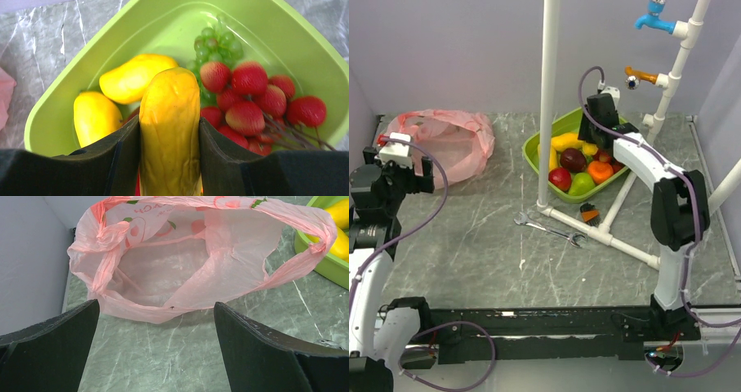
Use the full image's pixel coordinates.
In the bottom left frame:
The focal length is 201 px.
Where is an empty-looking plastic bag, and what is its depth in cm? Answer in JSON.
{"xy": [232, 248], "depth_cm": 38.4}
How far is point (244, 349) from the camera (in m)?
0.09
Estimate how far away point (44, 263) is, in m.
0.47
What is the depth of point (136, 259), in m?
0.50
